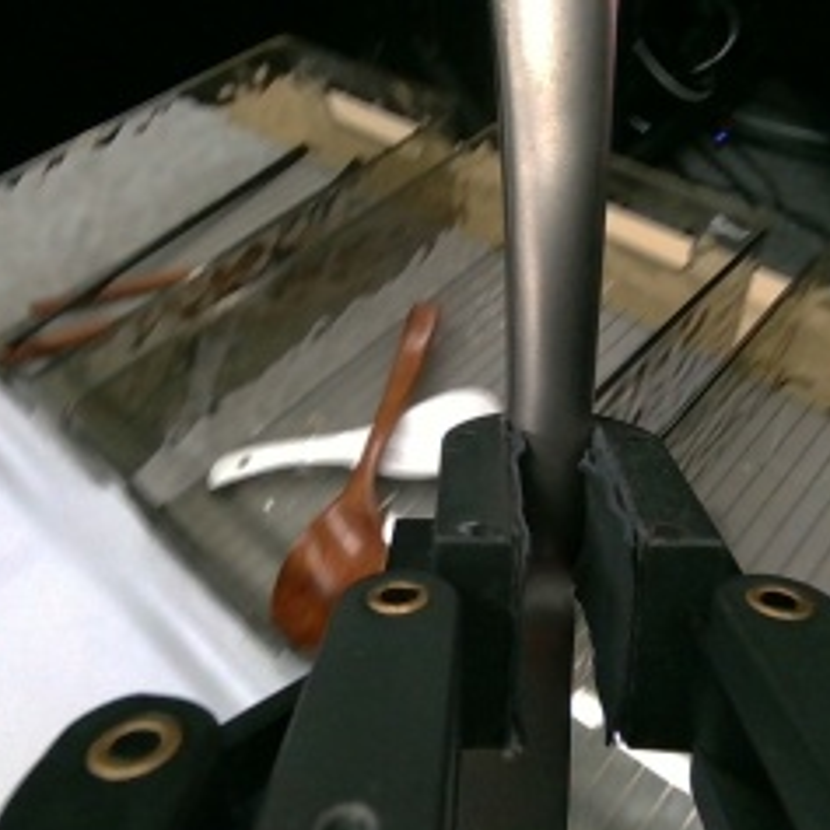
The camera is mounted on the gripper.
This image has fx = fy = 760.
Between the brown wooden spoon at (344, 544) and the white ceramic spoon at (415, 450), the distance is 58 millimetres.
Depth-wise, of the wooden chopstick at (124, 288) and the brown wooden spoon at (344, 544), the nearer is the brown wooden spoon.
